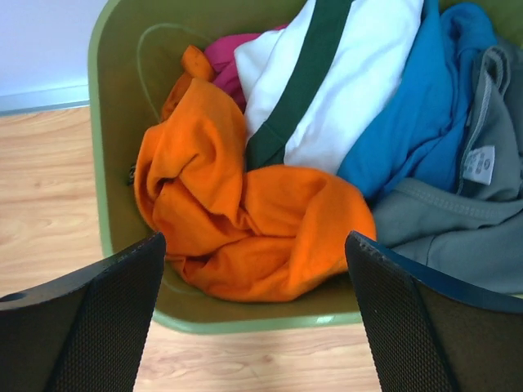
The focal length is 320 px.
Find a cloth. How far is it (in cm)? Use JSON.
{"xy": [360, 82], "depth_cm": 23.2}
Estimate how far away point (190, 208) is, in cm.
25.3
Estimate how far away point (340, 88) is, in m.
0.233
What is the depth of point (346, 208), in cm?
21.7
